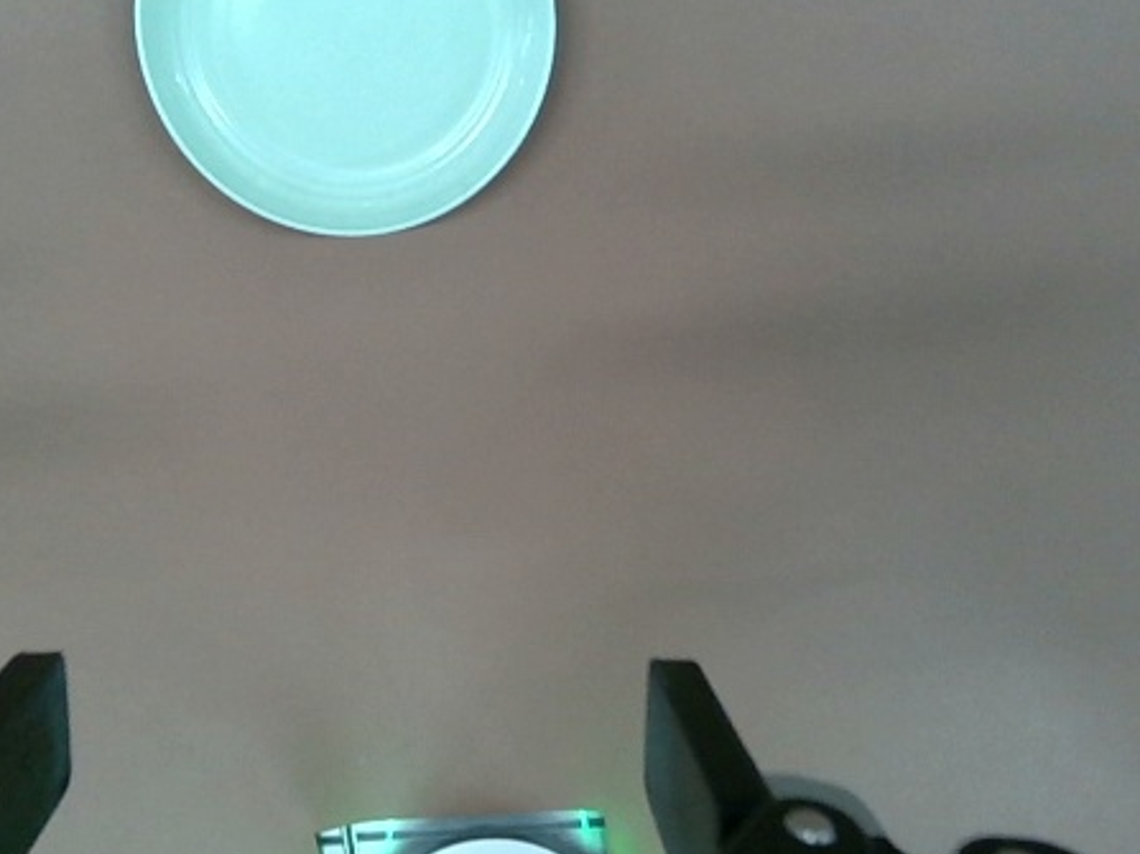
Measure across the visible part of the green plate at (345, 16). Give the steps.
Real span ≈ 20.0 cm
Edge pixels: (133, 19), (557, 19)
Span in pixels = 557 − 133 = 424 px
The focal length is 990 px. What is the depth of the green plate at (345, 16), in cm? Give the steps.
Depth = focal length × real span / span in pixels = 990 × 20.0 / 424 = 46.7 cm
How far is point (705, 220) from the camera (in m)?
0.522
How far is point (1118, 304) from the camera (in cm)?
53.7
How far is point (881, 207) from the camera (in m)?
0.519
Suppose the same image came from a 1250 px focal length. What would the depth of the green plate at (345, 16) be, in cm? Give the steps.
Depth = focal length × real span / span in pixels = 1250 × 20.0 / 424 = 59.0 cm
